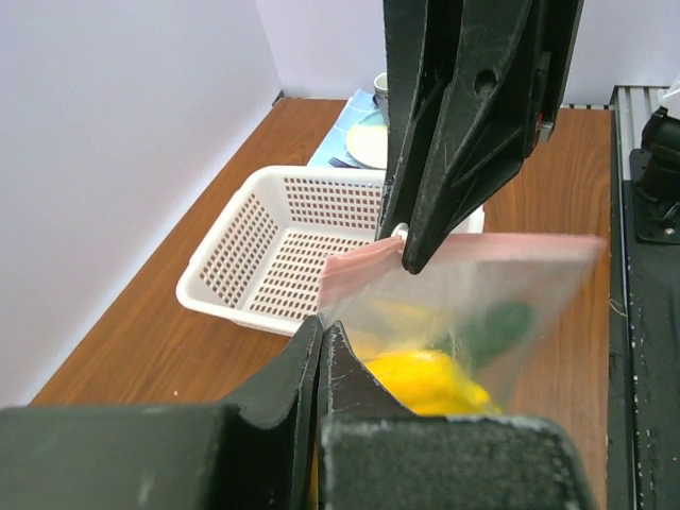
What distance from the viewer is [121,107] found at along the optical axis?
0.634m

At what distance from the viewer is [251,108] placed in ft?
3.071

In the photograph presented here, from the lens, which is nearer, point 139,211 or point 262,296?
point 262,296

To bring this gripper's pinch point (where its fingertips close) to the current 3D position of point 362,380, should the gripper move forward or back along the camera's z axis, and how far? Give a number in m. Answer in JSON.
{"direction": "back", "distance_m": 0.059}

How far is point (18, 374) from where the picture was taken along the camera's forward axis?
0.557 metres

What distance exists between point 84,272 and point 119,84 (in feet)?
0.954

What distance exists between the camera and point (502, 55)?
0.137m

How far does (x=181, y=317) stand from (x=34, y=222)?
0.227 metres

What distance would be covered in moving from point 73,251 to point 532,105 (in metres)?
0.644

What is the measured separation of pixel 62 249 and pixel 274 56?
0.655m

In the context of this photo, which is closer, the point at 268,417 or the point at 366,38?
the point at 268,417

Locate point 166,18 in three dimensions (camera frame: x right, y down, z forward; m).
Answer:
(-0.301, -0.400, 0.682)

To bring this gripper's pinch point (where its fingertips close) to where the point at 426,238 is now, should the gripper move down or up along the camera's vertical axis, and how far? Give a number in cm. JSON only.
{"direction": "up", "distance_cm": 3.3}

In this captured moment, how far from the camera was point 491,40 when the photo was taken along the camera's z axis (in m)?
0.137

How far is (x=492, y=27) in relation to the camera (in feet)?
0.443

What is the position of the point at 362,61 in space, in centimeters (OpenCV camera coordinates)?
(3.5, -43.4, 90.6)

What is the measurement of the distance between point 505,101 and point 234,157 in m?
0.775

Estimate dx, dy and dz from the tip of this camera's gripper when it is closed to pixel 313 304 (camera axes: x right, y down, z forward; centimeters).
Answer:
(-3.8, 4.0, 43.4)

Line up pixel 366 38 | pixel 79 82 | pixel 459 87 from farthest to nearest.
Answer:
pixel 366 38, pixel 79 82, pixel 459 87

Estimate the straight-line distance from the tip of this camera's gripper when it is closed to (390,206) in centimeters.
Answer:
5.9

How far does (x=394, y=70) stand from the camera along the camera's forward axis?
0.531 ft

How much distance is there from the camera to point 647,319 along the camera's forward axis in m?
0.483

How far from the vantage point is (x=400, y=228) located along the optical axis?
0.178 metres

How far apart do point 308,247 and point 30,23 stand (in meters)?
0.450

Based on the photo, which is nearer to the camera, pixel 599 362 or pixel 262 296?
pixel 599 362

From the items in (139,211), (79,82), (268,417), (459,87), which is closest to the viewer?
(268,417)

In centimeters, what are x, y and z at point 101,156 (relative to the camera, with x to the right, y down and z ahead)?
(-36.9, -15.3, 61.7)
